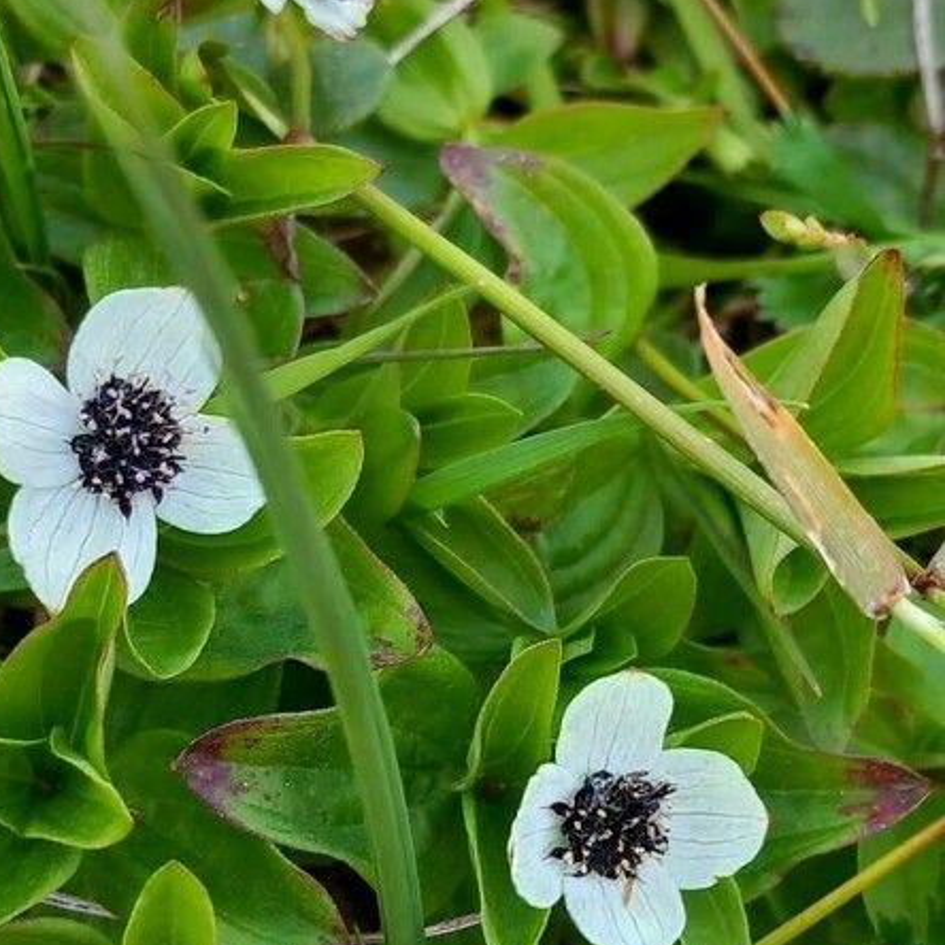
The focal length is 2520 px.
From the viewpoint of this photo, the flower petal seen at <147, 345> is 16.2 centimeters away.
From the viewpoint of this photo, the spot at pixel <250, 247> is 17.8 centimeters away.
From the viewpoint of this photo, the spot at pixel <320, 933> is 15.8 centimeters away.
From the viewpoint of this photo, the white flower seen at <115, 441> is 16.2 centimeters away.
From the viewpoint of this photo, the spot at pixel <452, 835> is 16.8 centimeters away.
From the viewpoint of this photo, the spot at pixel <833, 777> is 16.9 centimeters away.
